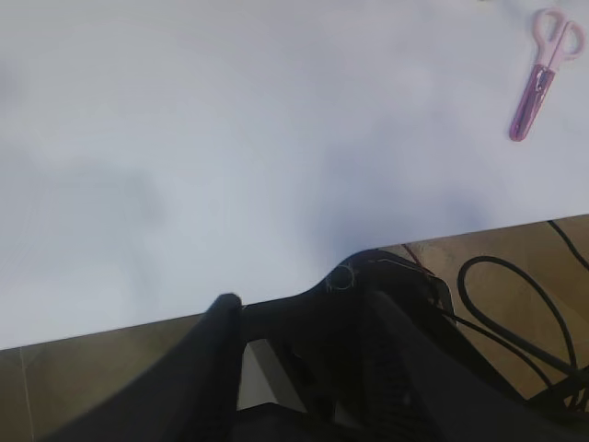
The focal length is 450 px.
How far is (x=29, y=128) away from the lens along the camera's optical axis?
0.305 metres

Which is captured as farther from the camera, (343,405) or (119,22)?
(343,405)

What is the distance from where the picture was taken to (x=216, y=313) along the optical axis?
105mm

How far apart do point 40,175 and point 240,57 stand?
16.2cm

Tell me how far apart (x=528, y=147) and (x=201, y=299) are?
298 mm

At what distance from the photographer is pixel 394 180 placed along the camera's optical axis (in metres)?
0.361

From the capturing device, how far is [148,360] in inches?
43.89

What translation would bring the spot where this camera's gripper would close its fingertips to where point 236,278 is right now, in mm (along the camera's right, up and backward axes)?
(-46, -21, -208)

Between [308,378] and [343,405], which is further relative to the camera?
[308,378]

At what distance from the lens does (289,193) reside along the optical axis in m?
0.342

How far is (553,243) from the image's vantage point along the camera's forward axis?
1404mm

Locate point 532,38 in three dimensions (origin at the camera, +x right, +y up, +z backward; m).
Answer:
(0.205, 0.145, -0.396)

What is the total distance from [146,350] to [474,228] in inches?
37.77

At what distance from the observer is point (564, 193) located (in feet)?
1.294

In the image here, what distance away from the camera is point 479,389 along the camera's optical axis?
0.076 metres

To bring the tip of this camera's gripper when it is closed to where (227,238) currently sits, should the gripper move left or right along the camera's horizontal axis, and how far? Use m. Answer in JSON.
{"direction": "left", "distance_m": 0.052}

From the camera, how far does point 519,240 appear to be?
54.46 inches

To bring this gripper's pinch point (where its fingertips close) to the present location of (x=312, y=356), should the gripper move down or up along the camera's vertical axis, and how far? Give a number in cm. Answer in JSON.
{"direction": "down", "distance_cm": 25.7}

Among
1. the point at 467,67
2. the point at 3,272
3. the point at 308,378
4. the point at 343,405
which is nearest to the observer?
the point at 3,272

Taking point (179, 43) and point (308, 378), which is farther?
point (308, 378)

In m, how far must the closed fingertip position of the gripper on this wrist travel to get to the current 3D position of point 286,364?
0.810

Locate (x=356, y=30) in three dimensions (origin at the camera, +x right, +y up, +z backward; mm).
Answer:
(48, 139, -361)

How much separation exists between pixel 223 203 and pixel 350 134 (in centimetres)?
11.3

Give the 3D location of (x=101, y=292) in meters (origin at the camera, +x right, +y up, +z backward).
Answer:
(-0.131, -0.059, -0.308)

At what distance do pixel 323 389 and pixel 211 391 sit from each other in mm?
744

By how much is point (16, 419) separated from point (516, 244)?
1.408m

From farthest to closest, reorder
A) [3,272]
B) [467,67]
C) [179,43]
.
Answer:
[467,67] → [179,43] → [3,272]
